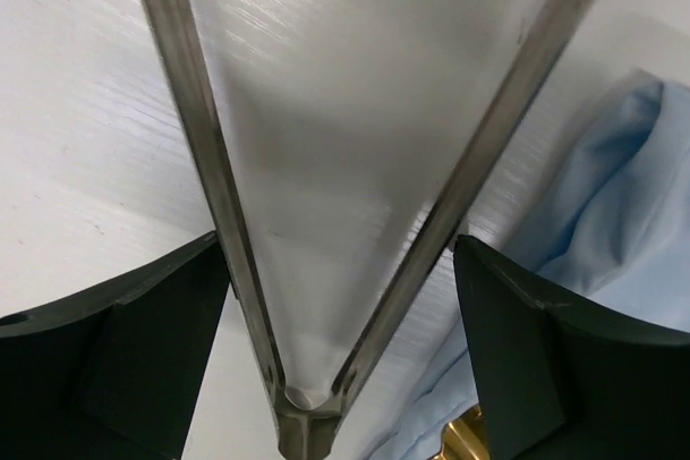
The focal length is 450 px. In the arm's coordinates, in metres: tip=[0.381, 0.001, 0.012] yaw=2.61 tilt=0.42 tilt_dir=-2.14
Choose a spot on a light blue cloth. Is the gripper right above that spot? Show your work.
Light blue cloth: at (623, 230)
Going straight down, the gripper lands at: (340, 241)
Offset right in the picture ≈ 0.079 m
Offset up in the picture ≈ 0.018 m
Picture right, in the arm's axes = (cos(yaw), sin(yaw)) = (cos(2.61), sin(2.61)) = (-0.862, 0.507)
Picture up, in the arm's axes = (-sin(yaw), cos(yaw)) = (-0.507, -0.862)
Move = offset right × picture right + offset up × picture up = 0.079 × (-0.862, 0.507) + 0.018 × (-0.507, -0.862) = (-0.077, 0.025) m
New position = tip + move = (0.381, 0.001) + (-0.077, 0.025) = (0.304, 0.026) m
Distance to move = √((-0.077)² + 0.025²) = 0.081 m
Lined up (within 0.02 m)? 0.081 ≥ 0.02, so no
